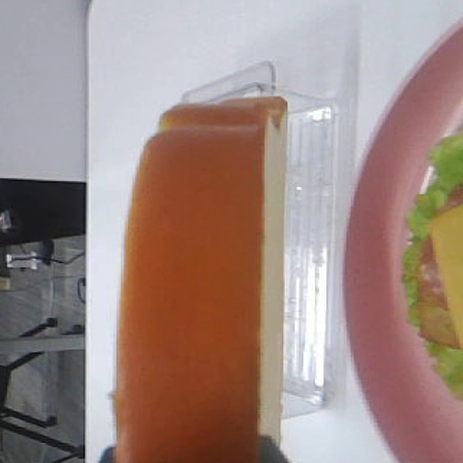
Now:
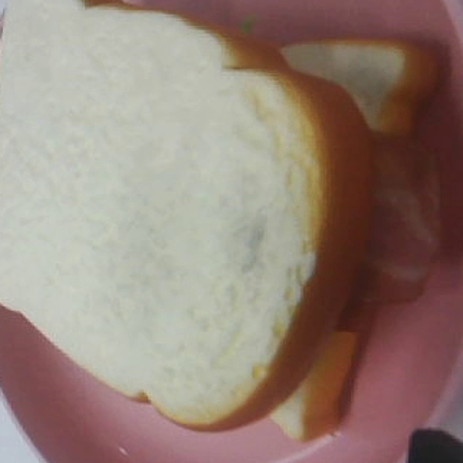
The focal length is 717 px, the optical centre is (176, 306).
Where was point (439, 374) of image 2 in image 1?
out of view
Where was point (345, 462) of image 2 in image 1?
out of view
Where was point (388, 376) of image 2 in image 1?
out of view
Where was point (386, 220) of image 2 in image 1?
out of view
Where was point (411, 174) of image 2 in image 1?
out of view
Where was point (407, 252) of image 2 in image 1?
out of view
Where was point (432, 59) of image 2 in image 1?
out of view
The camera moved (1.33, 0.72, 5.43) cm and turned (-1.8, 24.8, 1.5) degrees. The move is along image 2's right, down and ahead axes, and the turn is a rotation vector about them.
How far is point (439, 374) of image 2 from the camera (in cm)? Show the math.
In image 1: out of view, so can't triangulate
Depth ≈ 17.2 cm
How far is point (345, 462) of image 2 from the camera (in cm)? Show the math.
In image 1: out of view, so can't triangulate
Depth ≈ 20.5 cm
